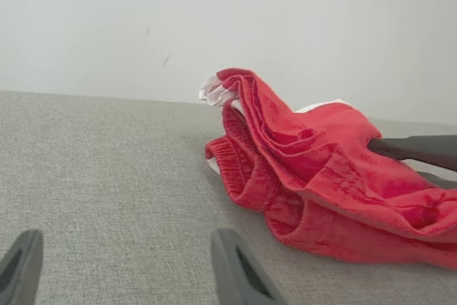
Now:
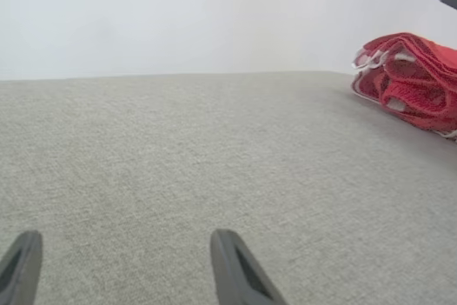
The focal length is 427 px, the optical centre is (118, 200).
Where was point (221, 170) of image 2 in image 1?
hidden
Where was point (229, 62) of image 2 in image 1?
[391, 111]
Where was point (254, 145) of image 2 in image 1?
hidden
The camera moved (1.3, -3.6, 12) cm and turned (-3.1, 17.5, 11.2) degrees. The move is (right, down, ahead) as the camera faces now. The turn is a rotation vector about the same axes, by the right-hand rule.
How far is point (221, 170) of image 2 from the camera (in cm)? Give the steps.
In image 1: hidden, so can't triangulate
Estimated depth ≈ 22.3 cm
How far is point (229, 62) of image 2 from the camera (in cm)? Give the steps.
In image 1: (391, 111)
Lens distortion: too large to triangulate
Estimated depth ≈ 62.8 cm
